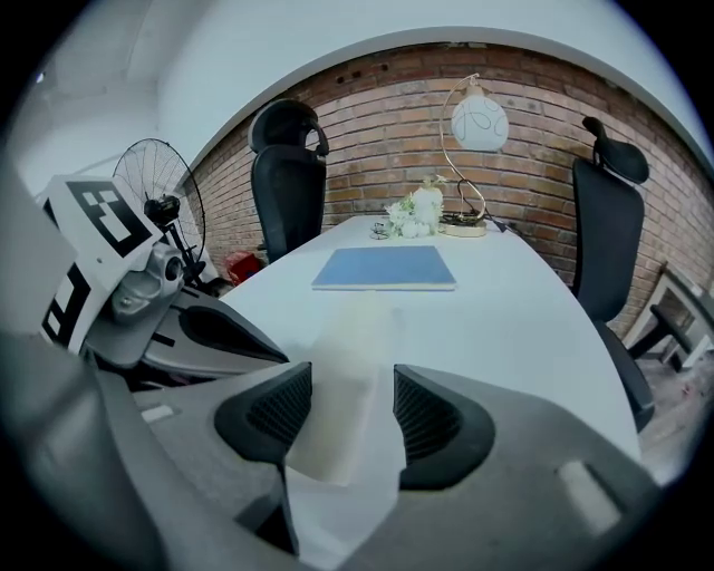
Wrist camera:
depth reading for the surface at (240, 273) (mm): 1218
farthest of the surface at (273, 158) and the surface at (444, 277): surface at (273, 158)
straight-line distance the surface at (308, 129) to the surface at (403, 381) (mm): 665
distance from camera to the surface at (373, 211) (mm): 727
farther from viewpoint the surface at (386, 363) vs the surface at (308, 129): surface at (308, 129)
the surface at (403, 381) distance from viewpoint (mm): 80
